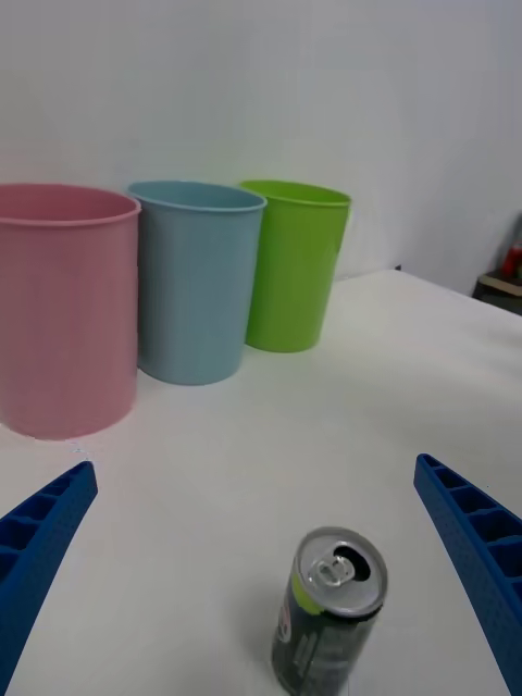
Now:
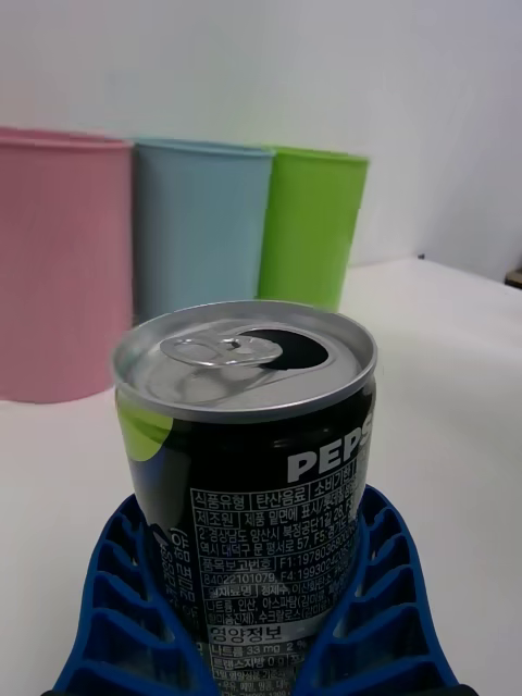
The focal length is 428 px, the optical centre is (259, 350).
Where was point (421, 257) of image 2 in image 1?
[398, 268]
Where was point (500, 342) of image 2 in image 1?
[468, 362]
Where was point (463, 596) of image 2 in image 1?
[427, 609]
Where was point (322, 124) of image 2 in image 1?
[307, 155]
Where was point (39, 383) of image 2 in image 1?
[56, 422]
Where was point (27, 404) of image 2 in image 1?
[45, 439]
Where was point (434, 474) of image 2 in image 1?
[406, 499]
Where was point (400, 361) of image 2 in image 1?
[378, 385]
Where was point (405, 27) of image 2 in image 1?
[385, 63]
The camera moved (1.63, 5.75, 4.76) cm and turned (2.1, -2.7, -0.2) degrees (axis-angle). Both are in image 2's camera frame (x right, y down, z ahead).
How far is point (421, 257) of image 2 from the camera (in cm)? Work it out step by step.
Same point in image 1: (398, 268)
Lens distortion: small
Without the rotation = (398, 268) rotated by (-2.1, 2.7, 0.2) degrees = (420, 283)
Shift in y = 283 - 257 = 26 px
Pixels from centre = 283 - 350 = -67 px
Depth = (focal length × move down - pixels from centre × move ahead) / shift = (428 × 5.75 - (-67) × 4.76) / 26 = (2461 - (-318.92)) / 26 = 2779.92 / 26 = 106.9 cm
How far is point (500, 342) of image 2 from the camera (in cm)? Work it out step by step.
Same point in image 1: (468, 362)
Lens distortion: small
Without the rotation = (468, 362) rotated by (-2.1, 2.7, 0.2) degrees = (494, 379)
Shift in y = 379 - 342 = 37 px
Pixels from centre = 379 - 350 = 29 px
Depth = (focal length × move down - pixels from centre × move ahead) / shift = (428 × 5.75 - 29 × 4.76) / 37 = (2461 - 138.04) / 37 = 2322.96 / 37 = 62.8 cm
